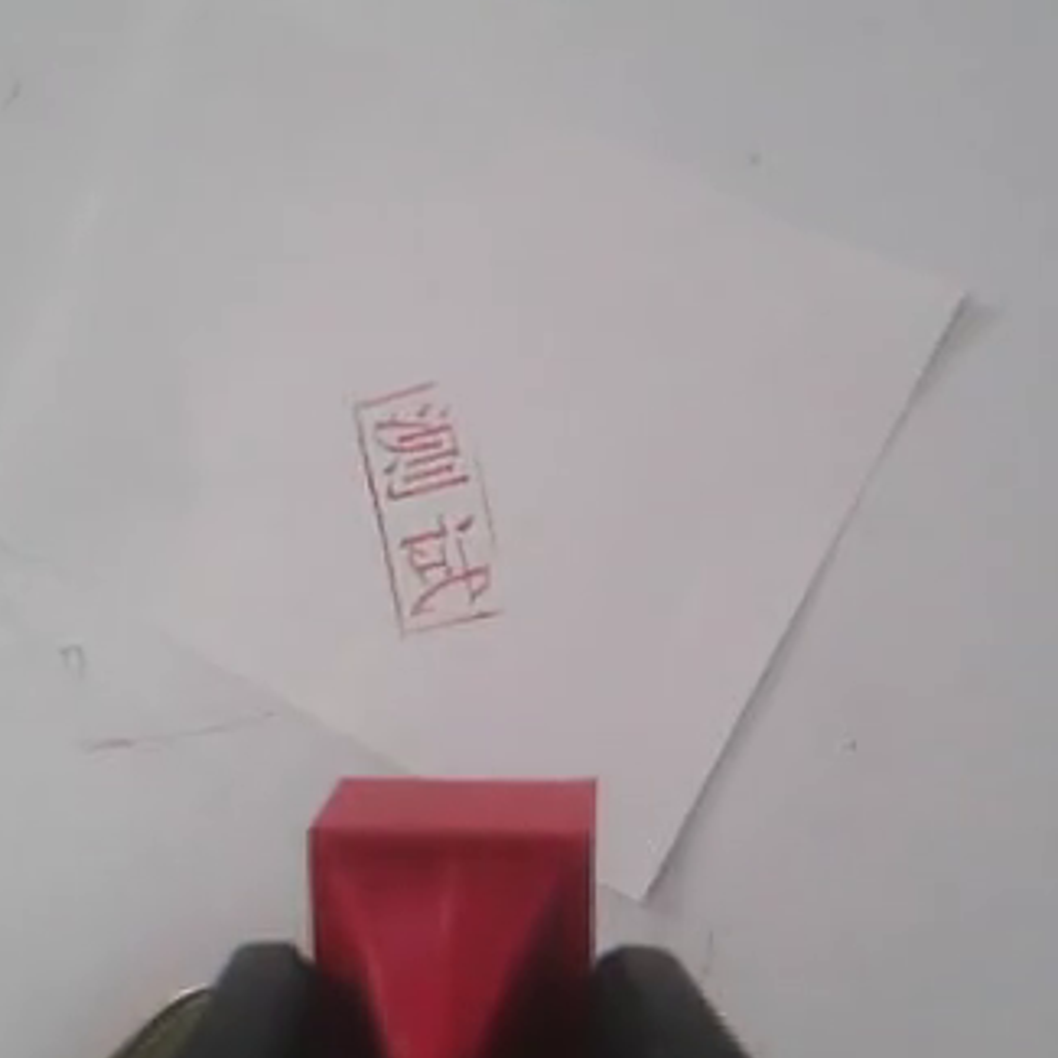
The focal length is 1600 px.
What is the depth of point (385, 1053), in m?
0.107
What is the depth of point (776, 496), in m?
0.248
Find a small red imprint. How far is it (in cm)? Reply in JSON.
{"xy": [428, 506], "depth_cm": 26.8}
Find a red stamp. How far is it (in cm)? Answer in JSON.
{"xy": [450, 974], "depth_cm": 10.8}
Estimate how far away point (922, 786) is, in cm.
24.0
